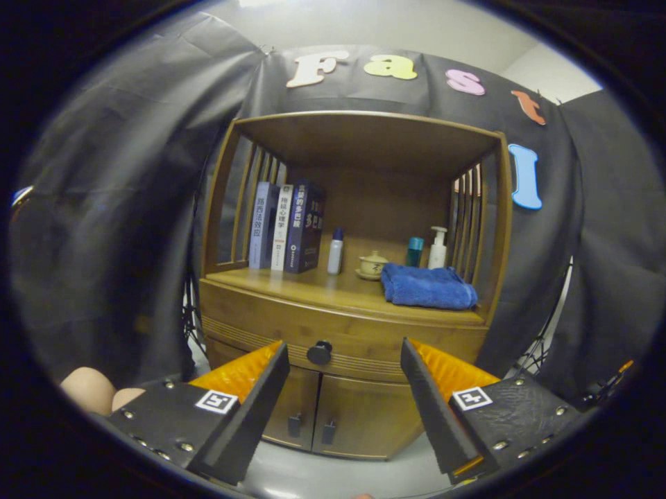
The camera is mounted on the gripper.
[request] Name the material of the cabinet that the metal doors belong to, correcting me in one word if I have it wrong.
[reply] Wood
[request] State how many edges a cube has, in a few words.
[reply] Twelve edges
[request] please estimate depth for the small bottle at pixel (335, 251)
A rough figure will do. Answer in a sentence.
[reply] It's 60 cm away.
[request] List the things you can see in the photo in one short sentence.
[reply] There is a wooden cabinet with books, bottles, a small lidded cup and a towel, with colourful letters on the dark sheeting behind it and gripper jaws in front.
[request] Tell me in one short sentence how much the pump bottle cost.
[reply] I can't tell what it cost from a photo.
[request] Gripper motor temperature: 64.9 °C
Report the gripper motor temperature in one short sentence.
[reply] The gripper motor temperature is 64.9 °C.
